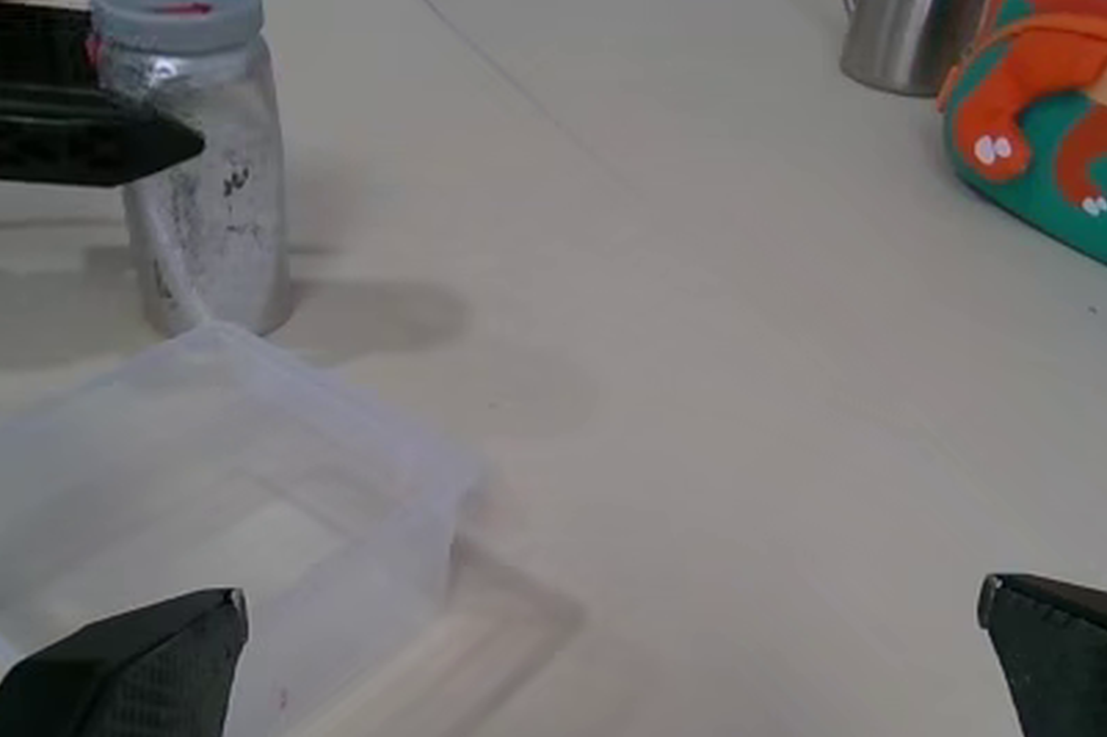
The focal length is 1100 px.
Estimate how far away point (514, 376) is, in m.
0.381
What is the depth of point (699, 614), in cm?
30.0
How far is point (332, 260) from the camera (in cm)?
43.0
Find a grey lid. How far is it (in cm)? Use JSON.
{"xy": [183, 12], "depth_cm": 31.8}
